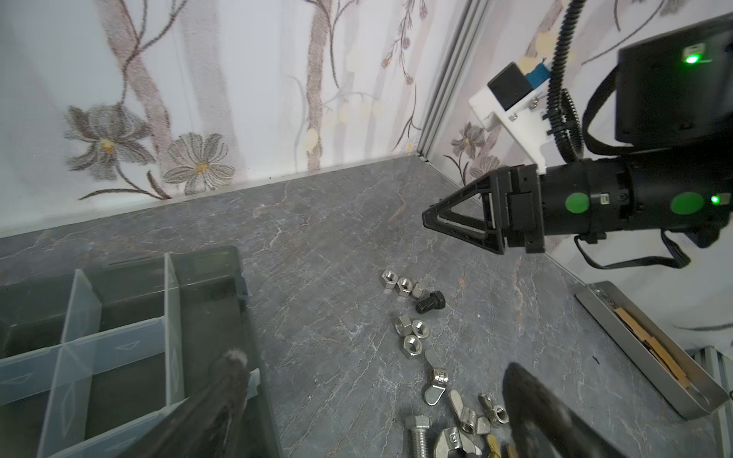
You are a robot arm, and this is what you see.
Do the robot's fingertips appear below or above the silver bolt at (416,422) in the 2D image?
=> above
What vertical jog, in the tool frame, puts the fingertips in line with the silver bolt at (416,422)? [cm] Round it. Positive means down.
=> 18
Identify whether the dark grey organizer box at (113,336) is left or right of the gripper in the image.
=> left
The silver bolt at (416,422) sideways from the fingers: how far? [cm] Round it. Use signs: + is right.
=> 4
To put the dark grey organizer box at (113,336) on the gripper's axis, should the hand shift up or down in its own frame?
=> down
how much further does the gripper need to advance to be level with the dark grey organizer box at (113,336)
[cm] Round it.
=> 9
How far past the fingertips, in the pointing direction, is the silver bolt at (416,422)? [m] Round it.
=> 0.08
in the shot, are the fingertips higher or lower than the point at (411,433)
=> higher
